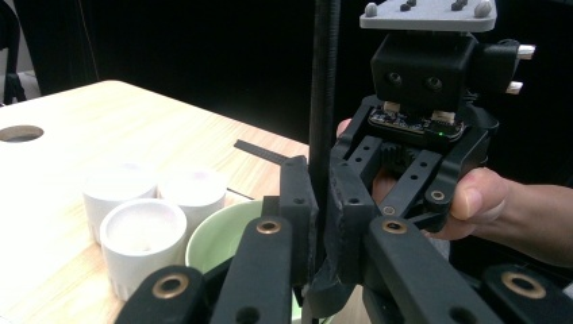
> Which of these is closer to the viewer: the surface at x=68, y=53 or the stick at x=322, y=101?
The stick at x=322, y=101
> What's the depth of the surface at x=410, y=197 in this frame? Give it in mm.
Roughly 129 mm
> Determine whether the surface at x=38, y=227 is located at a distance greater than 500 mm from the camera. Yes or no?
No
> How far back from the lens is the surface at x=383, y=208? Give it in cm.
Roughly 12.7 cm
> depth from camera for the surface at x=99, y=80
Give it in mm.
Roughly 1401 mm
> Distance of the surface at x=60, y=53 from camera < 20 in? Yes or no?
No
